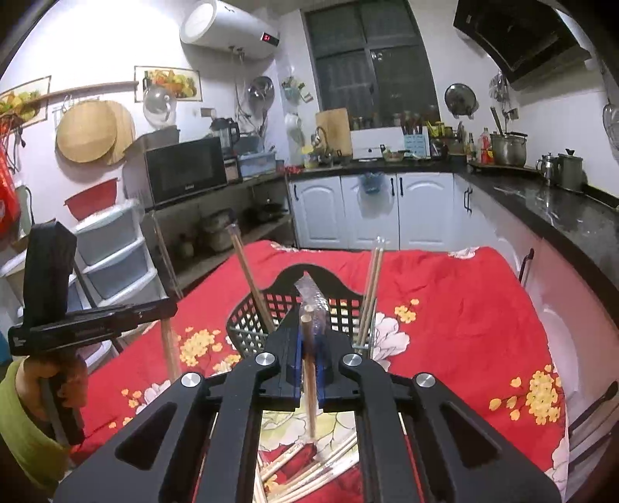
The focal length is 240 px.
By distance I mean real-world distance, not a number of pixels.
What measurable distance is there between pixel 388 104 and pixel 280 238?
1.614 m

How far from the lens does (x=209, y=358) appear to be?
36.5 cm

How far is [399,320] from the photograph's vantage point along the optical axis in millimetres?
377

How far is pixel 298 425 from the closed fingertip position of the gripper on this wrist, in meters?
0.203

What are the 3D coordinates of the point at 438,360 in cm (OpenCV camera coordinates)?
(18.6, 15.2, 27.6)

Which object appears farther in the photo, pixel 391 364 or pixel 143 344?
pixel 143 344

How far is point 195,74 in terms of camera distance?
1.255 metres

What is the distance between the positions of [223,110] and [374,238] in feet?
5.247

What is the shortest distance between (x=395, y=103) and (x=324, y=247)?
1.517m

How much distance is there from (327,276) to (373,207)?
1494 millimetres

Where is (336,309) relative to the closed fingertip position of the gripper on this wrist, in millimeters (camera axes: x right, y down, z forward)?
(35, 35, 168)

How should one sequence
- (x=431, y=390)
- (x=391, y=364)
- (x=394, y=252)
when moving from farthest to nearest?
(x=394, y=252) > (x=391, y=364) > (x=431, y=390)

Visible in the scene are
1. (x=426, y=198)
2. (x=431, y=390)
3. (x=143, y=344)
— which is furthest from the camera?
(x=426, y=198)

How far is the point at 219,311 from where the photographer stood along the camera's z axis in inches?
19.29

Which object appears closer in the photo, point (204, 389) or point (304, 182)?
point (204, 389)

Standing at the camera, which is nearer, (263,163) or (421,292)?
(421,292)

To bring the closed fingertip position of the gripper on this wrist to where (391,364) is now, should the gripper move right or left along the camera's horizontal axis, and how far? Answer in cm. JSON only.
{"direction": "right", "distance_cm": 11.8}

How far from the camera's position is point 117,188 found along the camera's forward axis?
95.3cm

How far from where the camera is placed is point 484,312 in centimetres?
32.5

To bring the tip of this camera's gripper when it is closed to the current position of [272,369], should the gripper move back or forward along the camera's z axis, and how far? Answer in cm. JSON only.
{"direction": "back", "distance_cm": 5.6}

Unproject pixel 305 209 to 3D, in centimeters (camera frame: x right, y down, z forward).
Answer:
(-2.1, -35.9, 189.3)

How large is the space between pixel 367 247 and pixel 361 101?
1451mm

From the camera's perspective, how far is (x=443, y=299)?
0.390 m

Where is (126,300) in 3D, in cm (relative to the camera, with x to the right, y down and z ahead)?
(-76.8, 19.9, 77.7)

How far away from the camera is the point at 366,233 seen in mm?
1776

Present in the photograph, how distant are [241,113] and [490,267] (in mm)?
2087

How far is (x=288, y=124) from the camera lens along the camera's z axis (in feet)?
6.305
